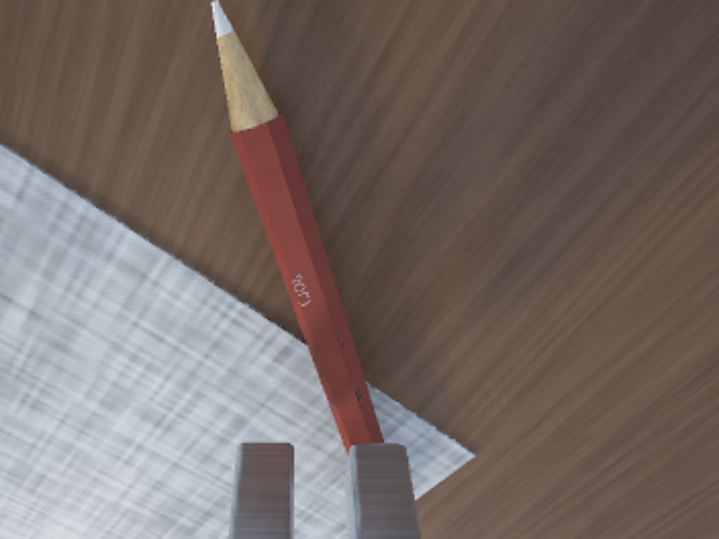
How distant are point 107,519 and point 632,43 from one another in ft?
0.54

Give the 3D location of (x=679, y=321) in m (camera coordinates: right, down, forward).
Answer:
(0.066, 0.012, 0.120)

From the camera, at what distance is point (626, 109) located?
3.98 inches

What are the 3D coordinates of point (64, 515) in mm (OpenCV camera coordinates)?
(-86, 71, 136)

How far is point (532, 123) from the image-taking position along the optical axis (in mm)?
101

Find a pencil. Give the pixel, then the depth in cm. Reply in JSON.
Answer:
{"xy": [295, 237], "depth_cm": 9.6}

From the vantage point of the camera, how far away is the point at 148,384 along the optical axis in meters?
0.12

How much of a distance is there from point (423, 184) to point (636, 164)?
0.123 ft

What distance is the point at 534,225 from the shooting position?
0.357 feet

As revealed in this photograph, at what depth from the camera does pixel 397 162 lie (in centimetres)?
10.2

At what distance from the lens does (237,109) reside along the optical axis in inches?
3.42

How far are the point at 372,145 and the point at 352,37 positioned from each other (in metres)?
0.02

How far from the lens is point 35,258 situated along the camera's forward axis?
0.337 ft

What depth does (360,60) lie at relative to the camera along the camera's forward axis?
9.4 cm
